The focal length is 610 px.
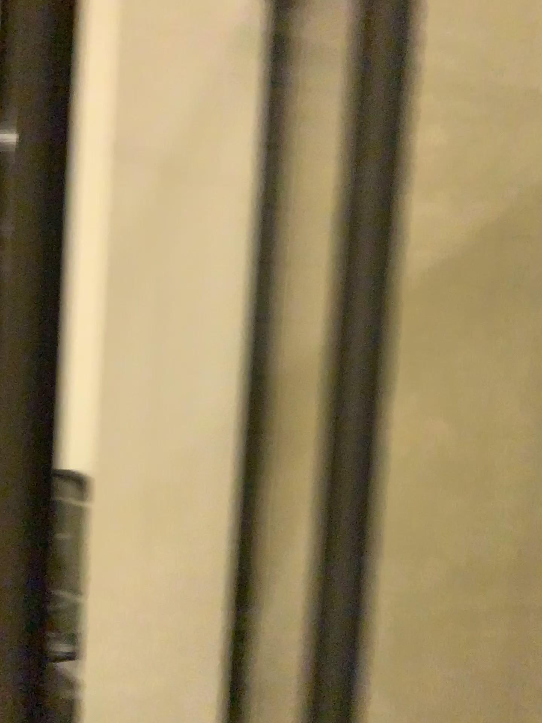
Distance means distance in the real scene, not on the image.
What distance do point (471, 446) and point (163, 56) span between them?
4.01 feet

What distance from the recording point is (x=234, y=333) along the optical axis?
1338mm

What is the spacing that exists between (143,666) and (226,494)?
1.74 feet

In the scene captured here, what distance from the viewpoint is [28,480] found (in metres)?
0.72

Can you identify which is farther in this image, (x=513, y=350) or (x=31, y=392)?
(x=513, y=350)

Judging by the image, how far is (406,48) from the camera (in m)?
0.65

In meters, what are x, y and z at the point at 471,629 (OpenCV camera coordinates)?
(0.30, 0.41, 0.92)

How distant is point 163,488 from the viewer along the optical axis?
1479mm

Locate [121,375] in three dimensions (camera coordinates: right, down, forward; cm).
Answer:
(-38, 4, 151)

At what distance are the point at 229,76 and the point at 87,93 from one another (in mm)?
1153

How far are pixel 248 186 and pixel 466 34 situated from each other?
63 cm

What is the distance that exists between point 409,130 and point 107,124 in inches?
72.1

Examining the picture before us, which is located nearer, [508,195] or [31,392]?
[31,392]

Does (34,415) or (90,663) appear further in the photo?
(90,663)

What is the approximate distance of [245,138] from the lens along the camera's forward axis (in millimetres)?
1377

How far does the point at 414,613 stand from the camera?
0.96 m

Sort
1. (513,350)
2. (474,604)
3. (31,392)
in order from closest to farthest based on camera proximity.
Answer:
(31,392), (513,350), (474,604)

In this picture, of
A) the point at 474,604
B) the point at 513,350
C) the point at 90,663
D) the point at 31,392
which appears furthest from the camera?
the point at 90,663

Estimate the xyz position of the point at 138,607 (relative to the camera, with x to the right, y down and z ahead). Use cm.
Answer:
(-35, 65, 159)

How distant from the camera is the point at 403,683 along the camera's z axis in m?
0.96

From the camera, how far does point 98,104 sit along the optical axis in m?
2.28

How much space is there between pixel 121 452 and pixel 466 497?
36.6 inches

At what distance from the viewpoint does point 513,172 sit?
0.79m
